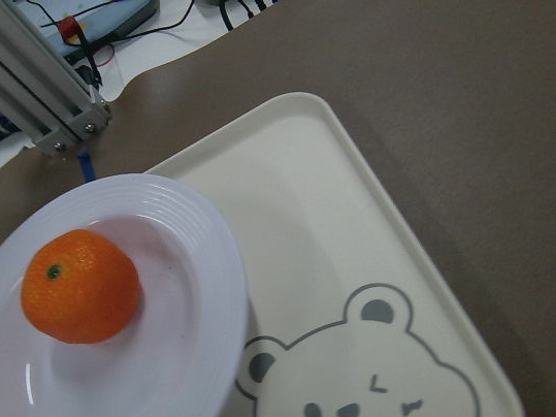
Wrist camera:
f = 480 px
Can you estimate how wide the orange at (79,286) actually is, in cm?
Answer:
Approx. 6.7 cm.
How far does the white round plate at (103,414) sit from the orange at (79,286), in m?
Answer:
Approx. 0.083 m.
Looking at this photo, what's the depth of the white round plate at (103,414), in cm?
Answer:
Approx. 28.8 cm.
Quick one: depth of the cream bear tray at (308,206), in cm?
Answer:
Approx. 30.5 cm.
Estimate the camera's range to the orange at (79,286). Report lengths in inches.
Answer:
Approx. 10.4 in.
